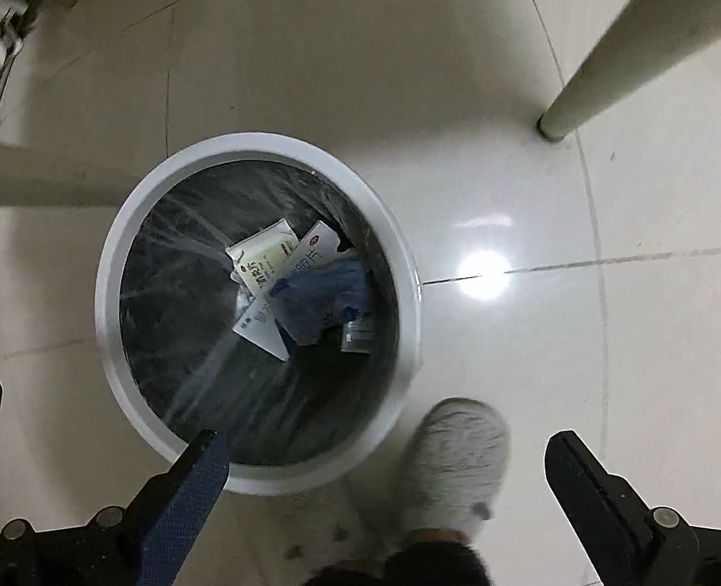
**Of the surface at x=512, y=168 and the surface at x=95, y=235, which is a longer way from the camera?**
surface at x=95, y=235

**What's the depth to the surface at x=118, y=50? I need it in millimetres. Digits only.**
479

**800 mm — is the surface at x=640, y=145 closer than that to the camera? True or false?**
true

**how far the surface at x=663, y=332 from the surface at x=685, y=163
I need it in millimetres. Digits only.**
245

**Distance of the surface at x=149, y=385 from the lens? I need it in millimetres. Digits only.**
291

